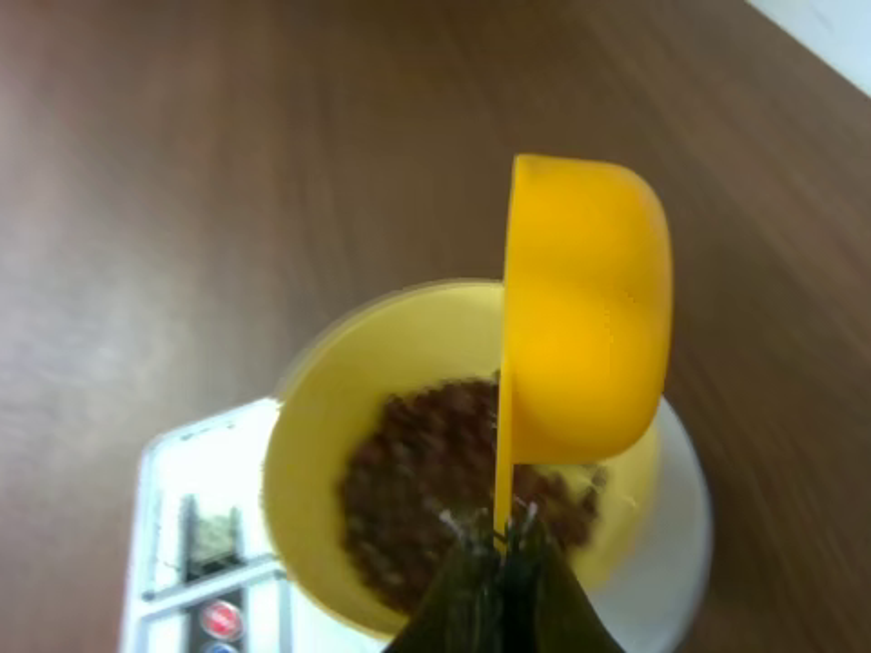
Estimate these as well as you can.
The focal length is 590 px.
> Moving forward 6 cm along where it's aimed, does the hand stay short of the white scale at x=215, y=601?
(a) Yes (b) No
(a)
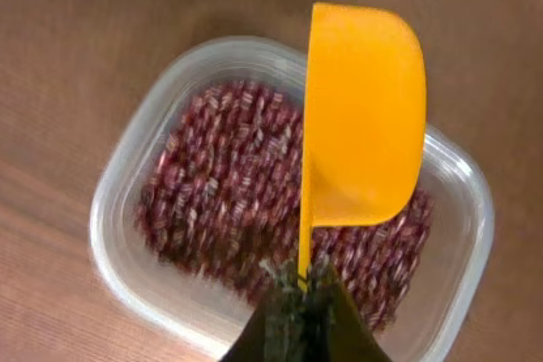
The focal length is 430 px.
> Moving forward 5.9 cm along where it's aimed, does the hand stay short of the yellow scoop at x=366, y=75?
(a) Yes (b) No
(b)
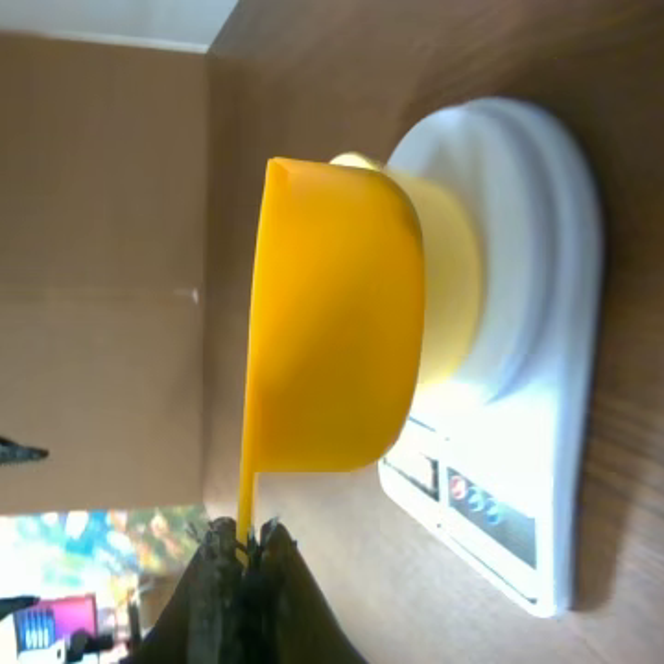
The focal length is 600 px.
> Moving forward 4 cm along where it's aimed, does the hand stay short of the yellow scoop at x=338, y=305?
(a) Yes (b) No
(b)
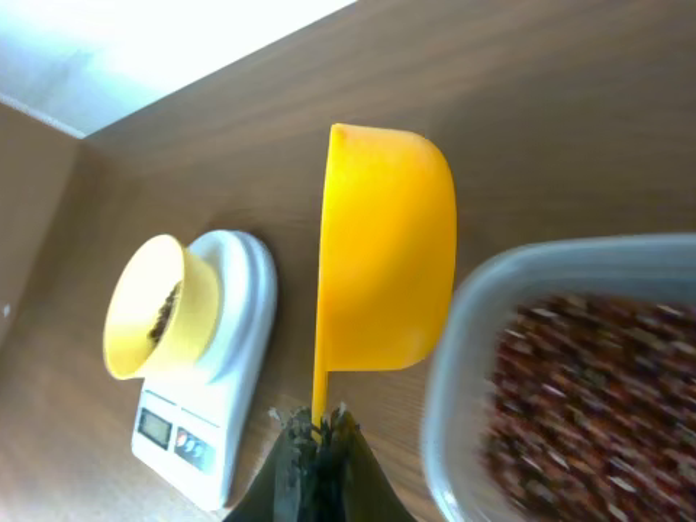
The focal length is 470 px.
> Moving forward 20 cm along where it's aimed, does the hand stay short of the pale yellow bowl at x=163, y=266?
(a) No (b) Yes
(b)
